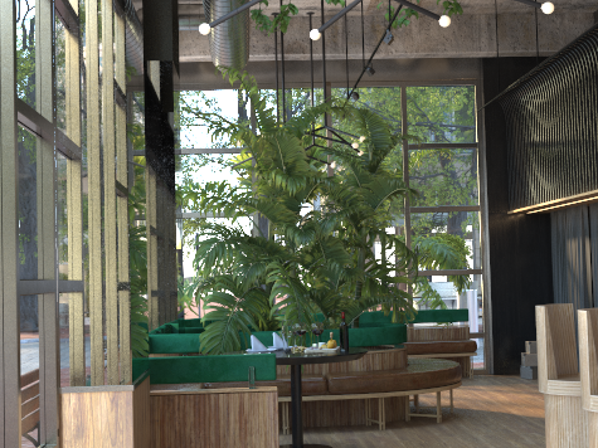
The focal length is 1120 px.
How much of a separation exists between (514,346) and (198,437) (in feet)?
26.0

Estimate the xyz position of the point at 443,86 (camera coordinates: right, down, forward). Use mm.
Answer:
(1869, -1784, 14403)

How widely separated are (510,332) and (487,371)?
0.59 metres

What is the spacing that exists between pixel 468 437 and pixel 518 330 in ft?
17.7

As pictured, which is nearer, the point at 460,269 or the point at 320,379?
the point at 320,379

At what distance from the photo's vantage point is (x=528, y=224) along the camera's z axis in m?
14.1

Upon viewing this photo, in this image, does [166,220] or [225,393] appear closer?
[225,393]

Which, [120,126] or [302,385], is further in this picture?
[302,385]

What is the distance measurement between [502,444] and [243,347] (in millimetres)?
2496

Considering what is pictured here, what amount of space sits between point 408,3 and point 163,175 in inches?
181

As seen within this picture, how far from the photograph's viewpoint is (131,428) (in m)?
5.87

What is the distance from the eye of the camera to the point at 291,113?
1430cm

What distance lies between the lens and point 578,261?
1272cm

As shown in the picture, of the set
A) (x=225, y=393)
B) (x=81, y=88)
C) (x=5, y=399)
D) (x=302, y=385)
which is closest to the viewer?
(x=5, y=399)

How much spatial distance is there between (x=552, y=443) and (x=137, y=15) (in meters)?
3.45

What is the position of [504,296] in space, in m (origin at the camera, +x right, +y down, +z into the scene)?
(2.59, 0.91, 14.08)

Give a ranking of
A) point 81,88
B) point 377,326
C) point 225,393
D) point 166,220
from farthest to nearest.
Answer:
point 377,326 > point 166,220 > point 225,393 > point 81,88

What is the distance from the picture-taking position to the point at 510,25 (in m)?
13.6

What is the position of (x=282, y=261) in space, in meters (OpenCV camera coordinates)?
(-0.14, 0.33, 9.96)

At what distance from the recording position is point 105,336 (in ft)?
19.3

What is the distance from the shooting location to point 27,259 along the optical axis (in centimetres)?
540

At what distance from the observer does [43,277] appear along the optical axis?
5.82 metres

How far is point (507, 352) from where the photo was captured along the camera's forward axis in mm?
14046
